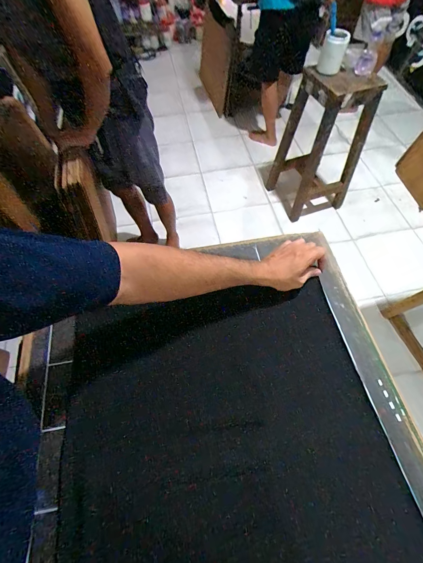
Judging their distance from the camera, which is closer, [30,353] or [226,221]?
[30,353]

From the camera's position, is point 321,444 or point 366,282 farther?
point 366,282

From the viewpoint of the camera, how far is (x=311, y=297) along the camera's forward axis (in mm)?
521

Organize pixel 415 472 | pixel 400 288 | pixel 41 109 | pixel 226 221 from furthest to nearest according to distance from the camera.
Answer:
pixel 226 221
pixel 400 288
pixel 41 109
pixel 415 472

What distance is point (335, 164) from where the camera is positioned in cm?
192.3

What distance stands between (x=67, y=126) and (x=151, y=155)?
0.306 metres

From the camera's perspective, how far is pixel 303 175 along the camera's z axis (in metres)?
1.646

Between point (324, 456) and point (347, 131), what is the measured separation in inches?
94.45

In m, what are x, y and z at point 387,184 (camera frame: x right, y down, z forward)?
(1.235, -0.681, 2.037)

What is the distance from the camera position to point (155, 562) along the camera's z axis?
0.393 metres

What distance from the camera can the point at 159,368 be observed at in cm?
49.1

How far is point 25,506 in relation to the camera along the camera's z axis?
0.383 metres

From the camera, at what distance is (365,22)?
2042 mm

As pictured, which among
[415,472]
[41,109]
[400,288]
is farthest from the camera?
[400,288]

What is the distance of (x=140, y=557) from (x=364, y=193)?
2241 millimetres

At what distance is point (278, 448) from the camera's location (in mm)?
457

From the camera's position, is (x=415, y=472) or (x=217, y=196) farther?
(x=217, y=196)

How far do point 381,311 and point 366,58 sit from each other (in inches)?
46.18

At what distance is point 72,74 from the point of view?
793 mm

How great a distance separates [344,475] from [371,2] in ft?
9.074

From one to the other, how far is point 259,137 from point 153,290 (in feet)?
7.877

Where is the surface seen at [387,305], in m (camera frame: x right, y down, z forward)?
(0.908, 0.122, 1.494)

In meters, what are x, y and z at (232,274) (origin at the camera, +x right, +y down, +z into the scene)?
(0.034, -0.011, 0.460)
